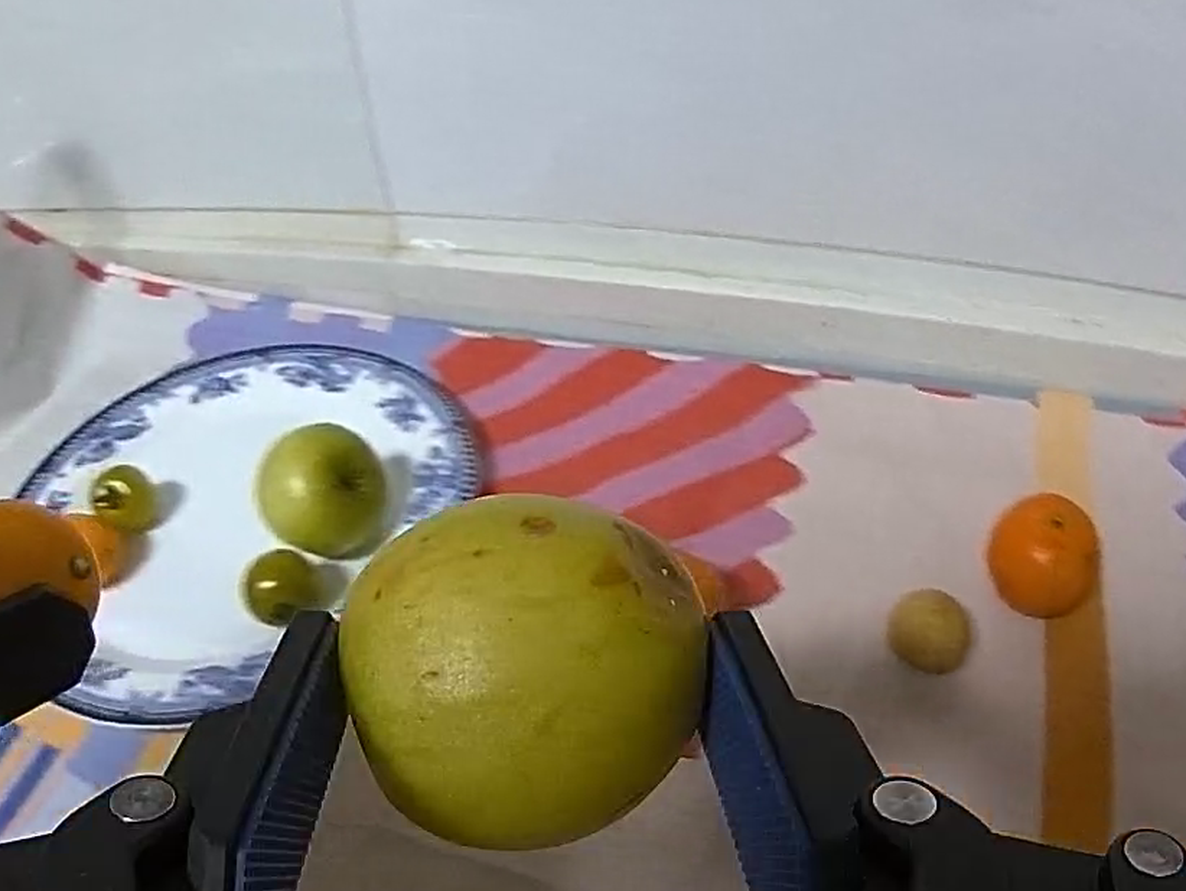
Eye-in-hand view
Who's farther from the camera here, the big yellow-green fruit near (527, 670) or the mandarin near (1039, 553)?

mandarin

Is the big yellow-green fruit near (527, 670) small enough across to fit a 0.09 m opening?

yes

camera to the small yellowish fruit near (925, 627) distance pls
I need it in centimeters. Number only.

24.8

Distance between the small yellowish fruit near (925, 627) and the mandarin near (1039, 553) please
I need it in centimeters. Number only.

4.8

